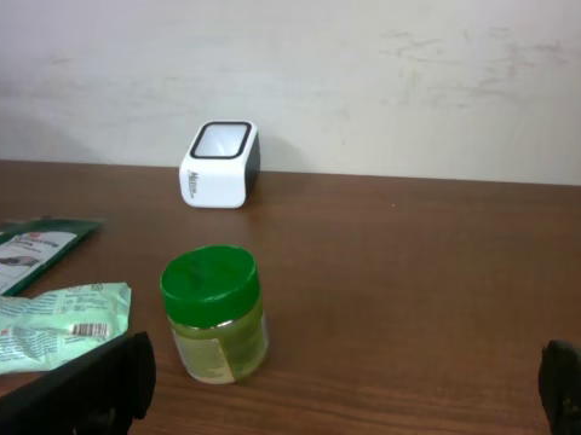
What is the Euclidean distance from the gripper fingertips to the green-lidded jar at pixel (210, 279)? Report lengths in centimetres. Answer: The gap is 19 centimeters.
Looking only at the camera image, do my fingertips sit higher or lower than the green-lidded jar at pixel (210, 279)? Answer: In the camera image, the fingertips appear lower than the green-lidded jar at pixel (210, 279).
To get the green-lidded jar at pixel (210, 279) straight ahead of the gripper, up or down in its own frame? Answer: You'd move down.
